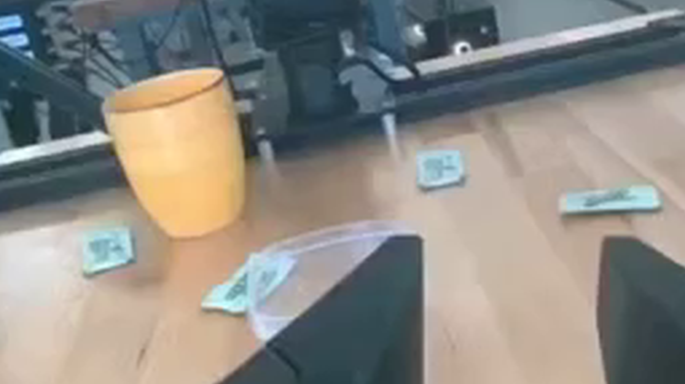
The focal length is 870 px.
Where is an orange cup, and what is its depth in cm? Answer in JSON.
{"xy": [173, 119], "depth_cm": 57.4}
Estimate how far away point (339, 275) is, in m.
0.445
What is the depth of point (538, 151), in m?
0.652
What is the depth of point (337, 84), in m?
0.751
